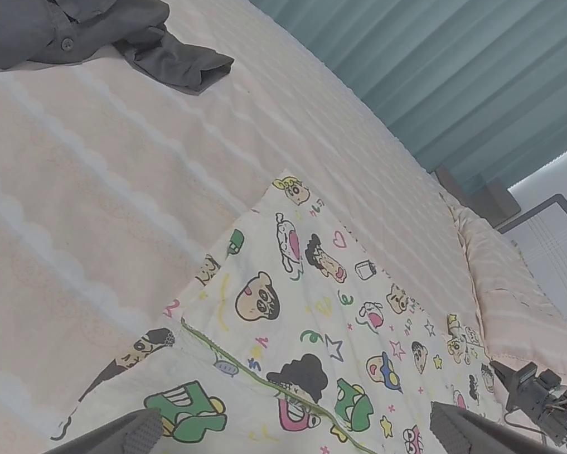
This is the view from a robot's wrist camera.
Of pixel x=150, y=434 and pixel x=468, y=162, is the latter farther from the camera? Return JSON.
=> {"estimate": true}
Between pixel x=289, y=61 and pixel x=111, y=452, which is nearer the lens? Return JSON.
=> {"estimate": "pixel x=111, y=452"}
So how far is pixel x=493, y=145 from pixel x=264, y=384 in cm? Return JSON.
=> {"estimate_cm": 171.0}
